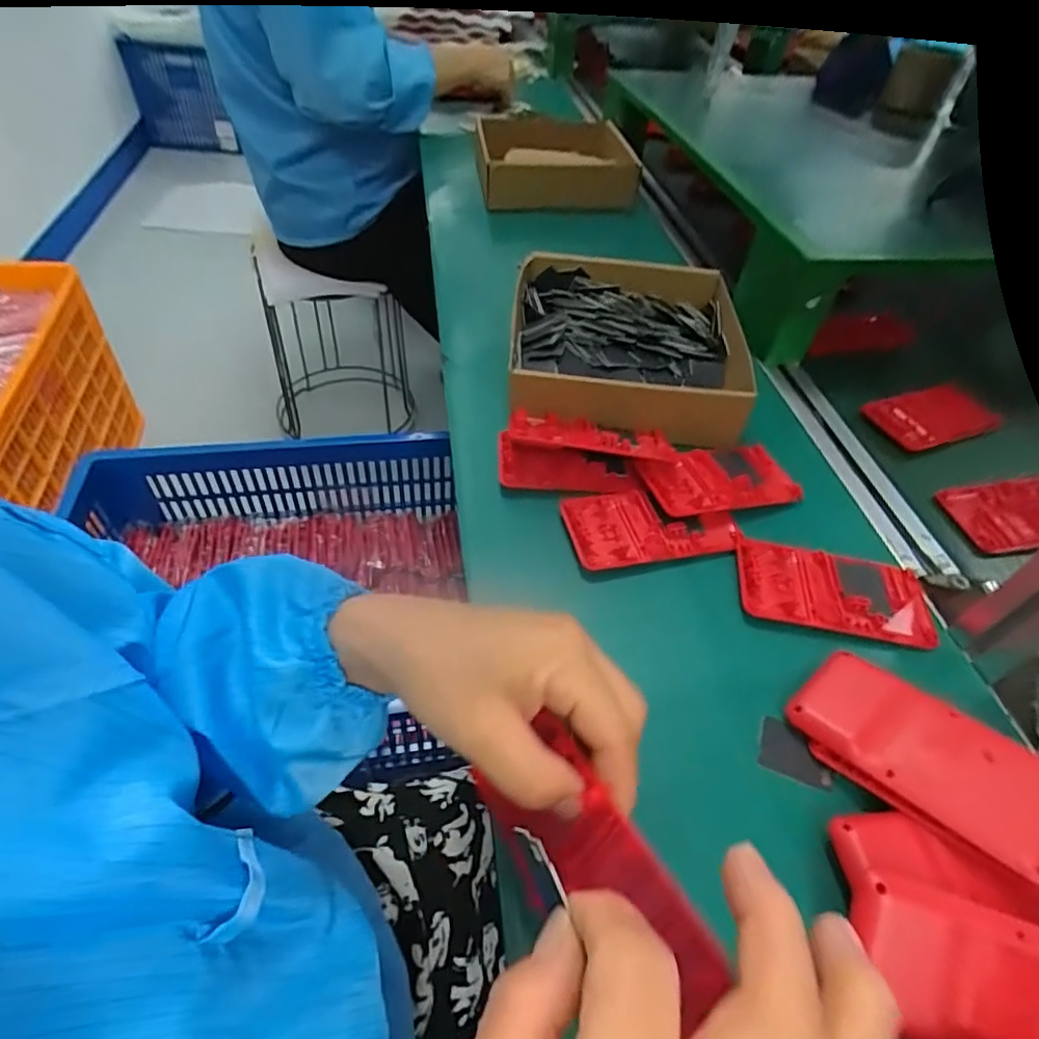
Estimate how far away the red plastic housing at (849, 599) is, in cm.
38.3
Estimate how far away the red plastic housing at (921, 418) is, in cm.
53.6
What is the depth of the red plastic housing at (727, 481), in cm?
43.0
